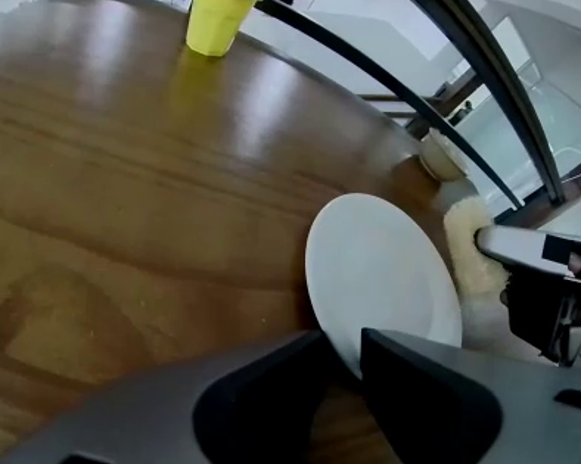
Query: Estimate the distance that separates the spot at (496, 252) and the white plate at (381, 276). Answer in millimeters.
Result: 102
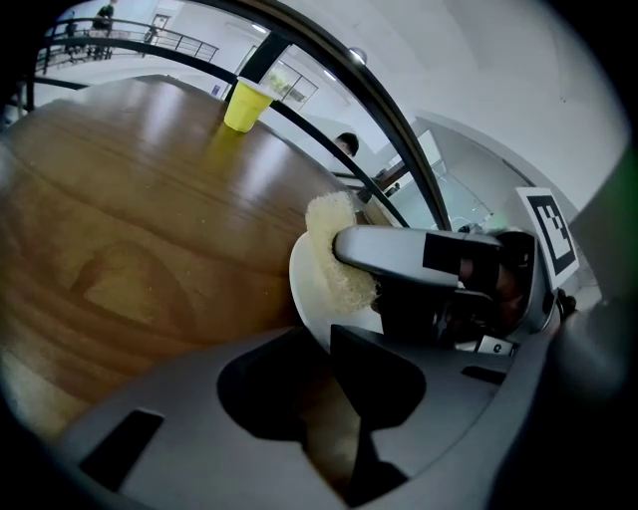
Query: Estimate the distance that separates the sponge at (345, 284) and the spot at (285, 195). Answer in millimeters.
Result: 149
